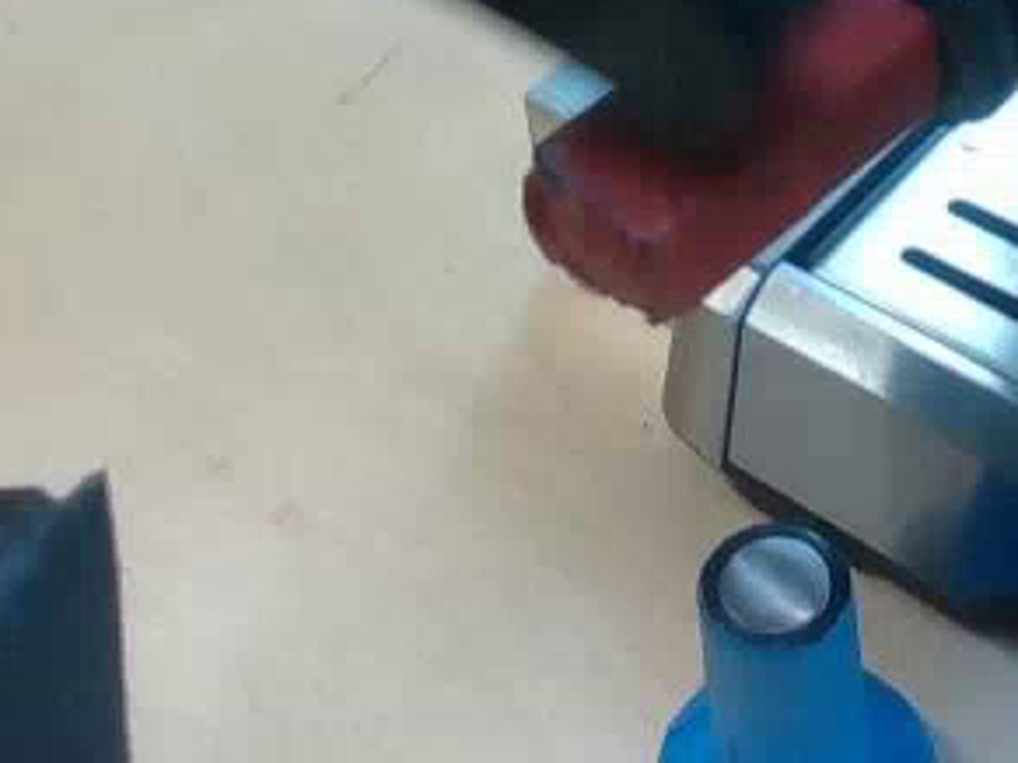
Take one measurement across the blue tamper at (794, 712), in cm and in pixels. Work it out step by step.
Real size ~ 4.3 cm
Edges: (676, 712), (918, 712)
Size in the image = 918 - 676 = 242 px
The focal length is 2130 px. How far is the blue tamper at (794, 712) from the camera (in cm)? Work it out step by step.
Distance from the camera = focal length * real size / size in the image = 2130 * 4.3 / 242 = 37.8 cm
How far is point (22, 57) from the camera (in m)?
0.57
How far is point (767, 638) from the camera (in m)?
0.33
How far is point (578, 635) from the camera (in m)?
0.42
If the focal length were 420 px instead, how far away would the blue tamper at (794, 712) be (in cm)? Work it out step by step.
Distance from the camera = focal length * real size / size in the image = 420 * 4.3 / 242 = 7.5 cm
